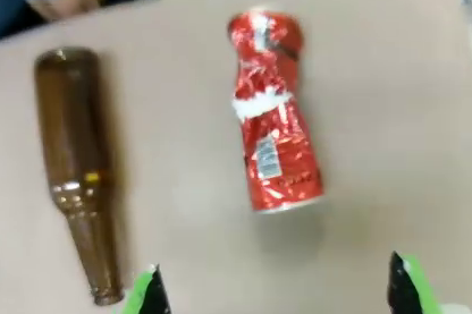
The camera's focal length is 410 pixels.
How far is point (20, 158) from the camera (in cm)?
32.5
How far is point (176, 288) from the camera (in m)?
0.318
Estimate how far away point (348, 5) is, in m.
0.296
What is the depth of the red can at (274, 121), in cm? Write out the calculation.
Real size: about 13.0 cm
Opposite edges: (259, 9), (286, 209)
Apparent size = sqrt((286 - 259)^2 + (209 - 9)^2) = 202 px
Distance = focal length * real size / apparent size = 410 * 13.0 / 202 = 26.4 cm
